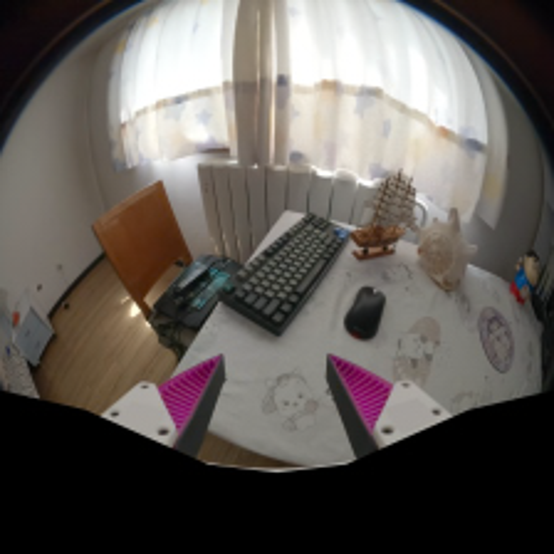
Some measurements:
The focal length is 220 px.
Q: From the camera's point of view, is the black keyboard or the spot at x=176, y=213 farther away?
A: the spot at x=176, y=213
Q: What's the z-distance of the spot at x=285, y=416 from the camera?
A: roughly 260 millimetres
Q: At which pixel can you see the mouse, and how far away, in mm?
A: x=367, y=312, 367 millimetres
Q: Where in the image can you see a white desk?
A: x=298, y=372
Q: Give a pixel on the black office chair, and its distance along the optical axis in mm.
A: I can't answer that: there isn't a black office chair in the photo.
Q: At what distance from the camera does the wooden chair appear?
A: roughly 650 millimetres
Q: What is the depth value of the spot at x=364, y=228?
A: roughly 479 millimetres
